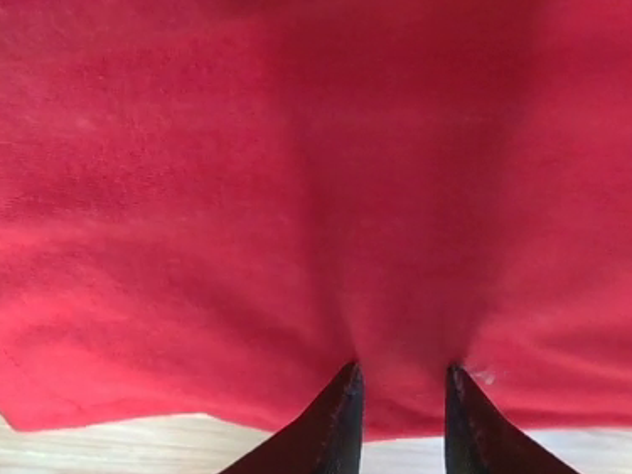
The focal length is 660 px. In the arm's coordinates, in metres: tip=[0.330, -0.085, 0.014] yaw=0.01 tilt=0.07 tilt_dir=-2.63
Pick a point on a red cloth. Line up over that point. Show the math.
Red cloth: pixel (203, 145)
Spot straight below the gripper: (403, 375)
Error right in the image: about -0.033 m
Error up in the image: about 0.060 m
Image right, in the arm's axes = (cos(yaw), sin(yaw)) = (cos(0.01), sin(0.01)) = (1.000, 0.010)
Image up, in the arm's axes = (-sin(yaw), cos(yaw)) = (-0.010, 1.000)
Move = error right * image right + error up * image up = -0.033 * (1.000, 0.010) + 0.060 * (-0.010, 1.000) = (-0.034, 0.060) m
New position = tip + move = (0.330, -0.085) + (-0.034, 0.060) = (0.296, -0.025) m
Length of the move = sqrt((-0.034)^2 + 0.060^2) = 0.069 m
Lined up before moving (within 0.02 m)? 0.069 >= 0.02, so no
